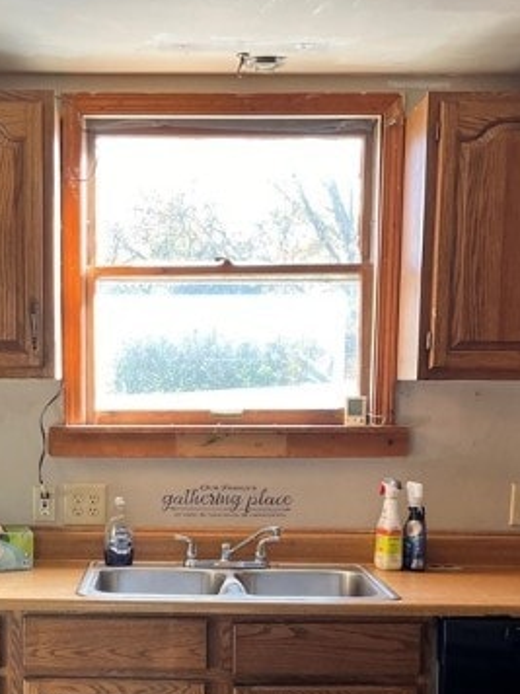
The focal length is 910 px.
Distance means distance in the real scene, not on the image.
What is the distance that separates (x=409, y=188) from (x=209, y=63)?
68 cm

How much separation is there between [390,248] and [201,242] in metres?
0.57

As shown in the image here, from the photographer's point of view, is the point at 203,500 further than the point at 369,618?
Yes

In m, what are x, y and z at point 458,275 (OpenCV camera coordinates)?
(0.53, -0.18, 2.61)

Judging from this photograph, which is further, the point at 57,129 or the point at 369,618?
the point at 57,129

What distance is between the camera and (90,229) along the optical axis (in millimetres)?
2853

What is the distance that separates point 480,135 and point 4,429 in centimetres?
157

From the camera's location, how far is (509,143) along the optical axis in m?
2.63

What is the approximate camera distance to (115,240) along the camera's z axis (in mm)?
2866

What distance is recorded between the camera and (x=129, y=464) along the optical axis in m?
2.75

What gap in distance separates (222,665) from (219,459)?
2.40 ft

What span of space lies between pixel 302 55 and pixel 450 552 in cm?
150

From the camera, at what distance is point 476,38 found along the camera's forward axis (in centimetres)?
267

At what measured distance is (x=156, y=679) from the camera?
7.12 ft

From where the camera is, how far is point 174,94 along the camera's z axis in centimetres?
285

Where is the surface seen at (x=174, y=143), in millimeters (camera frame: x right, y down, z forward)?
(-269, -609, 2904)

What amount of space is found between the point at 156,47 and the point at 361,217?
784mm

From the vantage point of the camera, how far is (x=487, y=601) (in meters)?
2.28

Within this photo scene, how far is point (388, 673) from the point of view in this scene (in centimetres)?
223

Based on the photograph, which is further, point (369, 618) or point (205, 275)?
point (205, 275)

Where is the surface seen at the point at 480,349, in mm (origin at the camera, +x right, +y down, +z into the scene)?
(592, 19, 2602)
